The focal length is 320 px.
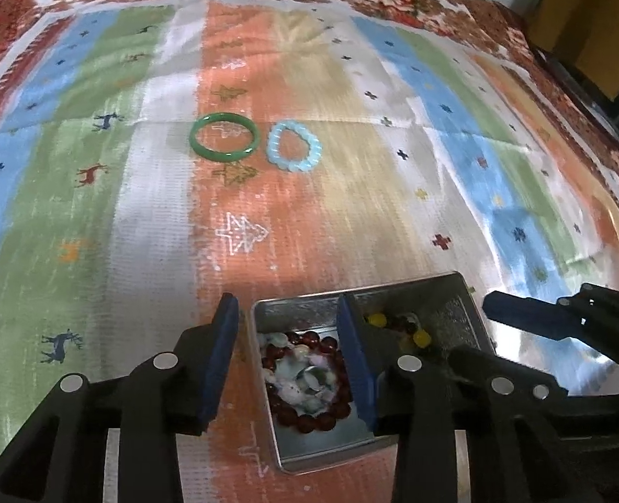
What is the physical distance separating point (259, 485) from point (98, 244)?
0.693 feet

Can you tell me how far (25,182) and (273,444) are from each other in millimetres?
317

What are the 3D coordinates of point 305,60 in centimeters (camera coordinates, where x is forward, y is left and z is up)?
(42.4, 0.2, 28.5)

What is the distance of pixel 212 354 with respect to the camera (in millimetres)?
84

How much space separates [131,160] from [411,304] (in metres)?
0.275

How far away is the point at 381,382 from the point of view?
0.252 feet

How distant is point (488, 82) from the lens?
59.4cm

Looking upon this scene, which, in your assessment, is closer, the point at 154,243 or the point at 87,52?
the point at 154,243

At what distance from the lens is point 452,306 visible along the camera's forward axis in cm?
20.5

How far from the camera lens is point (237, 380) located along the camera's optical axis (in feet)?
0.651

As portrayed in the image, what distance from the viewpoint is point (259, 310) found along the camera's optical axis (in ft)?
0.552

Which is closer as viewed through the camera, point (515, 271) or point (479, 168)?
point (515, 271)

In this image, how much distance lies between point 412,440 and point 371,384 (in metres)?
0.022

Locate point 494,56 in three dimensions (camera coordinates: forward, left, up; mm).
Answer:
(750, -598, 591)

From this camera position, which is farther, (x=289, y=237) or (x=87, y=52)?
(x=87, y=52)

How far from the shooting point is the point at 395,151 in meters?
0.354

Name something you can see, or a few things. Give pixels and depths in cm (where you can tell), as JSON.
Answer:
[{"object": "dark red bead bracelet", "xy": [307, 381]}, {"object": "striped cloth", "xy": [46, 203], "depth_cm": 21.7}, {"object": "light blue bead bracelet", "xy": [294, 146]}, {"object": "metal tin", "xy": [459, 284], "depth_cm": 19.9}, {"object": "green bangle", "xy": [224, 136]}]

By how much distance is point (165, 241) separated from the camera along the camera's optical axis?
0.766ft
